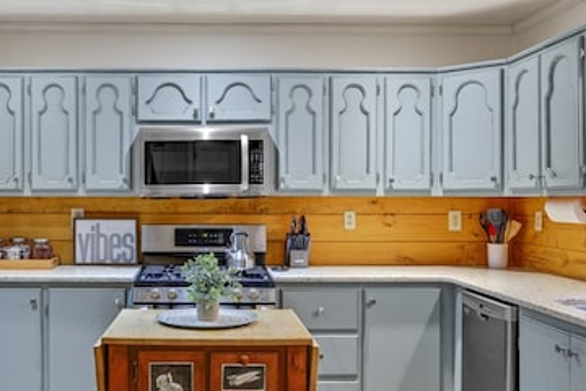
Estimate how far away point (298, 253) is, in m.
4.13
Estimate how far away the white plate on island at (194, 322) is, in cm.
251.6
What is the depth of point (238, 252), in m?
4.02
